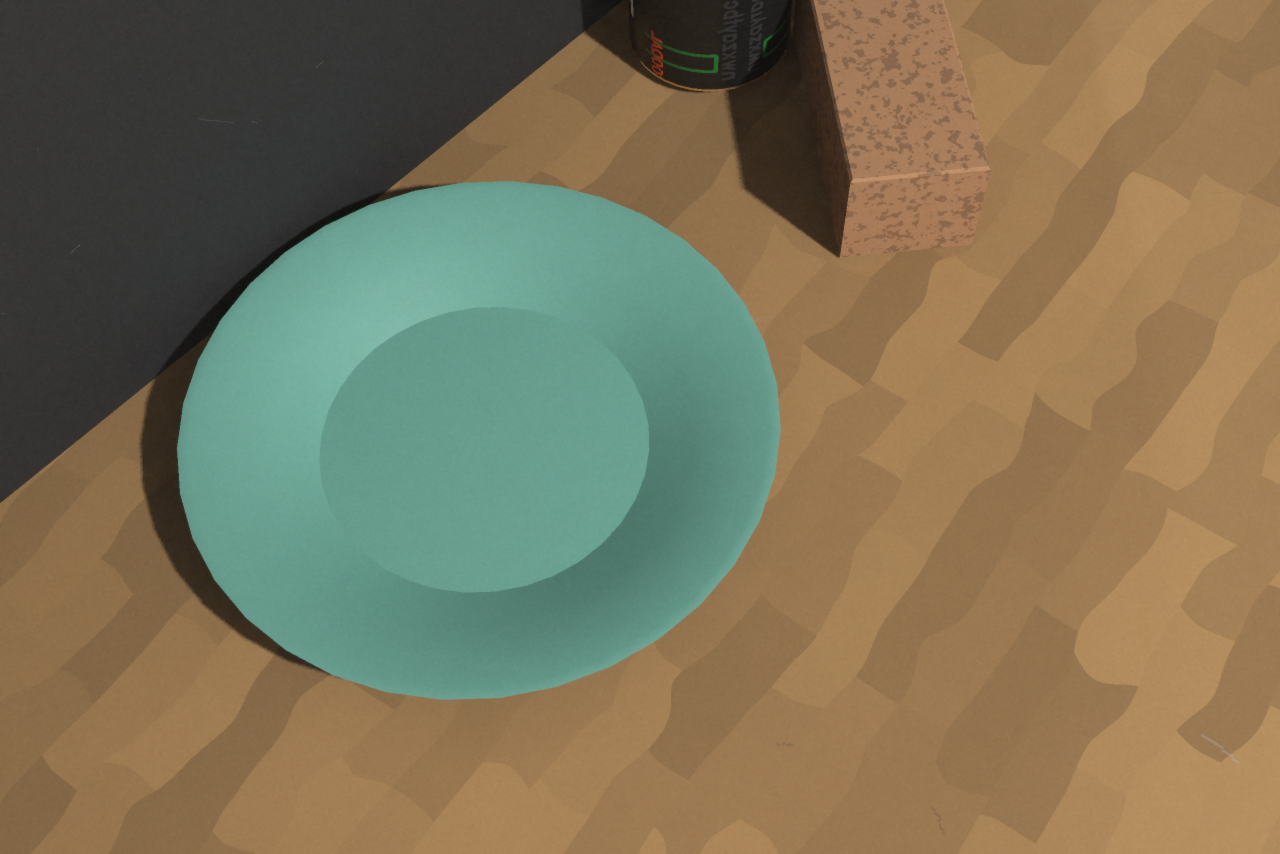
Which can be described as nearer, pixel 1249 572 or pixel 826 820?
pixel 826 820

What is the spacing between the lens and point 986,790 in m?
0.417

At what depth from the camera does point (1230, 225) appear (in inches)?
19.94

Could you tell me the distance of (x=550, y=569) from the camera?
447mm

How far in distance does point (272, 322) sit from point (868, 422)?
174 millimetres

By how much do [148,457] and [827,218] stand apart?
215 mm

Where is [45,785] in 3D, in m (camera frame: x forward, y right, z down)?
(0.423, -0.152, 0.092)

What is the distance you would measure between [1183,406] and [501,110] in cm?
23.2

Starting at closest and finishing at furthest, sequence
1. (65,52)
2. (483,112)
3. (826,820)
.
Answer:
(65,52)
(826,820)
(483,112)

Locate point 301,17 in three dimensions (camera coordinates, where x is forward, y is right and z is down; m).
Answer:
(0.442, -0.091, -0.110)

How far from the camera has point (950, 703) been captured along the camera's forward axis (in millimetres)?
429

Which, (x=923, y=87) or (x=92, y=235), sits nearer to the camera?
(x=92, y=235)

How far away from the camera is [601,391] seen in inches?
18.72

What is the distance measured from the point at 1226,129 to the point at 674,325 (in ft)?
0.640

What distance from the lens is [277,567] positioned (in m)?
0.438

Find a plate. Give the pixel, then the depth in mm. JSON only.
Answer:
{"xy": [478, 440], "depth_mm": 468}

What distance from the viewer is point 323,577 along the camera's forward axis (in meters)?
0.440

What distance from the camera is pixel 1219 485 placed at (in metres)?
0.460
